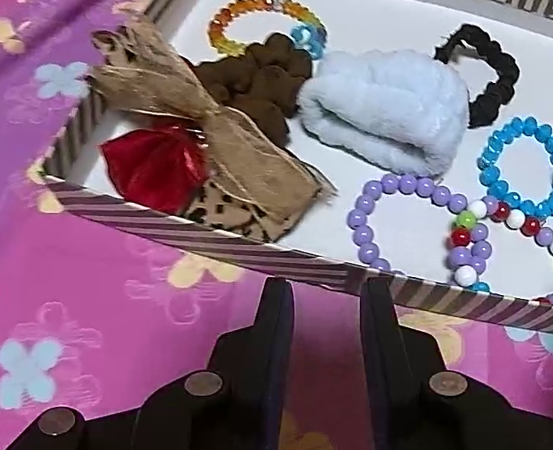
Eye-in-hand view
The depth of the point at column 543, row 348 is 197 mm.
The depth of the point at column 117, row 243 is 229 mm.
The depth of the point at column 202, row 449 is 73 mm.
The depth of the point at column 283, row 306 is 112 mm.
The depth of the point at column 207, row 220 is 210 mm.
